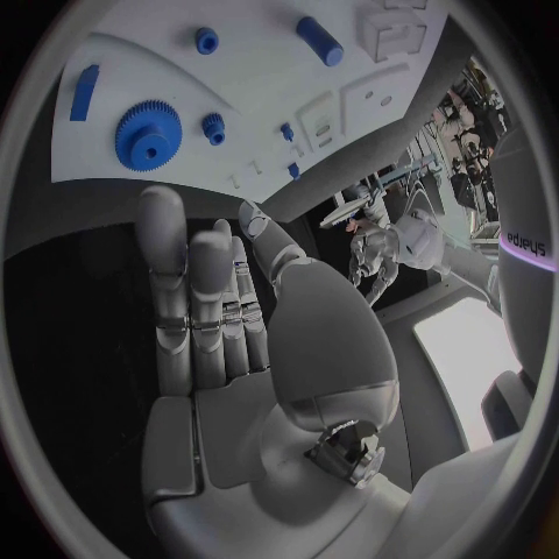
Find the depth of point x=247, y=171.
23.6 cm

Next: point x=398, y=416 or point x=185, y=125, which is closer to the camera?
point x=185, y=125

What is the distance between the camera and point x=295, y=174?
27.6 cm

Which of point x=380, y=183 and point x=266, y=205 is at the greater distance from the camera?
point x=380, y=183

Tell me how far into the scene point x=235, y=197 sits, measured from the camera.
31.2 cm

